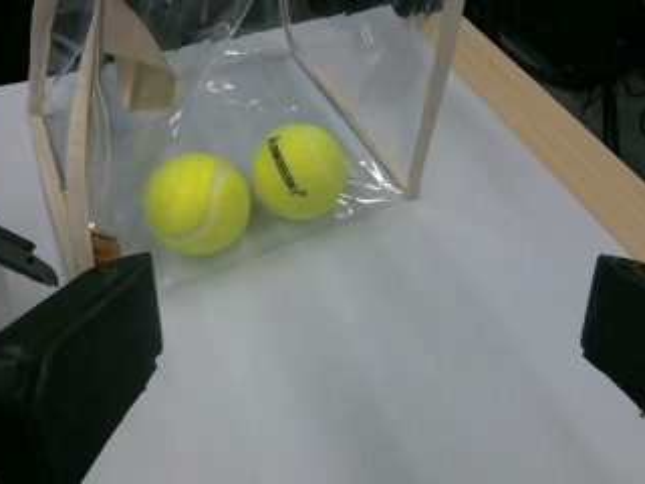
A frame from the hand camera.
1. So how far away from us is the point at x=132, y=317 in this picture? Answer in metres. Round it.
0.08 m
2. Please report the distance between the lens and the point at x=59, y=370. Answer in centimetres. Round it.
6 cm
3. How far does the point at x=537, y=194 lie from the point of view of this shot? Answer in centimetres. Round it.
35 cm
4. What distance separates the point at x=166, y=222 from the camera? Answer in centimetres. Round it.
26 cm
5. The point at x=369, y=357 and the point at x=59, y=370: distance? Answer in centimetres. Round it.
23 cm
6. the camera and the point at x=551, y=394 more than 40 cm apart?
No
